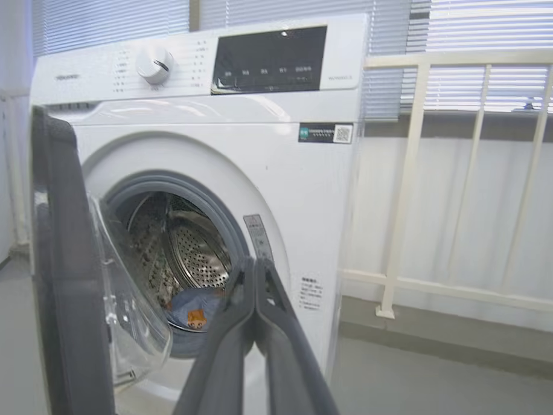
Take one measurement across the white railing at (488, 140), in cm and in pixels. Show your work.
True span ≈ 80.3 cm
Endpoints: (488, 51), (488, 302)
Span in pixels = 302 - 51 = 251 px
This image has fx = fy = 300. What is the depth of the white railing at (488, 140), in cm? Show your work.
Distance = focal length * true span / span in pixels = 300 * 80.3 / 251 = 96.0 cm
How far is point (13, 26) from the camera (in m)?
1.58
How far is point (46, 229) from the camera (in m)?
0.19
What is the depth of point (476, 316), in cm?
107.7
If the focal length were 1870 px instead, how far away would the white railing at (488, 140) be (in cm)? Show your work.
Distance = focal length * true span / span in pixels = 1870 * 80.3 / 251 = 598.3 cm
